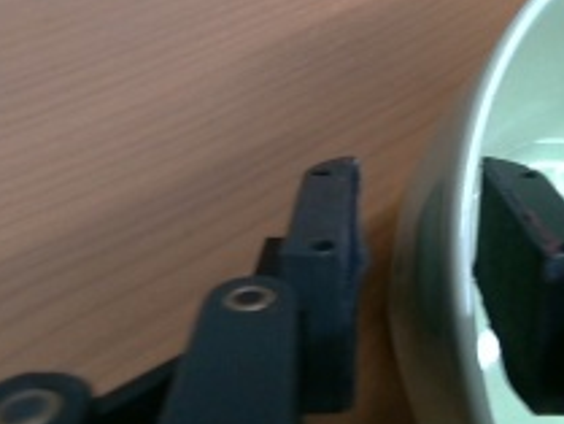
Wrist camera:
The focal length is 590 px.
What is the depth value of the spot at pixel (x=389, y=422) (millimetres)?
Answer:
128 mm
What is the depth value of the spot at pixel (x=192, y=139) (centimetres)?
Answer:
12.6 cm
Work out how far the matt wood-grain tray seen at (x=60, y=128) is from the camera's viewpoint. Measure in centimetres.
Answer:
12.0 cm
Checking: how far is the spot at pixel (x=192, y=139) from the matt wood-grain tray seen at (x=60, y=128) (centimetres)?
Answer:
2.5 cm
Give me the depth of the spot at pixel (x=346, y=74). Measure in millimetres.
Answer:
138 mm
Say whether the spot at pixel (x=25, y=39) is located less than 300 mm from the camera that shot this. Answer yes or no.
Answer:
Yes
